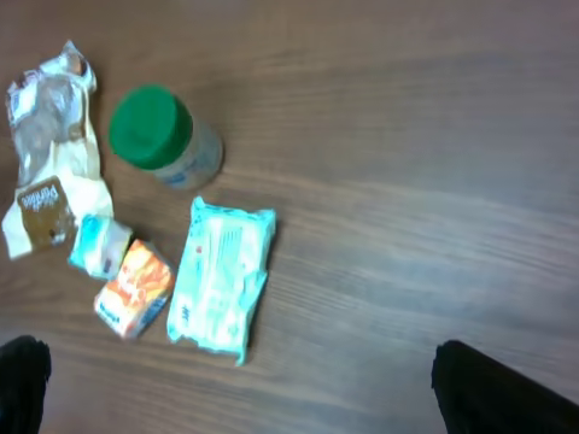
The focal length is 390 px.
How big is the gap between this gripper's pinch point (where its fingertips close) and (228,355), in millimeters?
243

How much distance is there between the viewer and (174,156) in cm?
30.1

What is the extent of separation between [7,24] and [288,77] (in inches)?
18.70

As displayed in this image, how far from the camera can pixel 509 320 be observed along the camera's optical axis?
0.270 metres

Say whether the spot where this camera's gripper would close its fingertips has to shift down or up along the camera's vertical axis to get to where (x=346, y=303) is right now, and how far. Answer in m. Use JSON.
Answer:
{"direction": "down", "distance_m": 0.031}

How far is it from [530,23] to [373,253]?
208 mm

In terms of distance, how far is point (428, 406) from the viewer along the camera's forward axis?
27.1cm

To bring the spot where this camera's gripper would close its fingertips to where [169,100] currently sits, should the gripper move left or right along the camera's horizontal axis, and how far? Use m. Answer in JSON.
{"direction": "left", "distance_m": 0.082}

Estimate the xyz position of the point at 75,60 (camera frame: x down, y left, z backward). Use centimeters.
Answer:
(-18.0, 24.6, -42.3)

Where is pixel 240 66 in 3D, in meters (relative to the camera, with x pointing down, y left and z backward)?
(-0.149, 0.049, -0.383)

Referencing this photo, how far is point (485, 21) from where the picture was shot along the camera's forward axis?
0.321 metres

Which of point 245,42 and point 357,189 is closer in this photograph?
point 357,189

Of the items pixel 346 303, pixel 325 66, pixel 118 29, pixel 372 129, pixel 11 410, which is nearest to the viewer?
pixel 11 410

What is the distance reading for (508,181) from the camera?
28.9cm

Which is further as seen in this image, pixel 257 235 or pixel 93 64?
pixel 93 64

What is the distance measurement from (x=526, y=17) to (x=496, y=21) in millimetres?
19

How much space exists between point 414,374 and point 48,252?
0.381 m

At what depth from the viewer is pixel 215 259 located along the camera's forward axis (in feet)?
1.020

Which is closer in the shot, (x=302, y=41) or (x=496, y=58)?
(x=496, y=58)

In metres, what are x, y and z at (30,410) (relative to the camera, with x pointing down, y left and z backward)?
(0.043, 0.058, -0.081)

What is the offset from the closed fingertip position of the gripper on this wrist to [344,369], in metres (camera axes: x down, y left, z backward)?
(0.077, -0.050, -0.198)

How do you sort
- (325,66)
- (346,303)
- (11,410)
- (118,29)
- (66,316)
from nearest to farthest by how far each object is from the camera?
(11,410)
(346,303)
(325,66)
(66,316)
(118,29)

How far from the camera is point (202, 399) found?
319 mm

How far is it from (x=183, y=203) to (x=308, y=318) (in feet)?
0.522

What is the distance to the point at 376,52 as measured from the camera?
342 mm

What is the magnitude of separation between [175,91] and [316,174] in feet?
0.609

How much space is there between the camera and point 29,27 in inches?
20.20
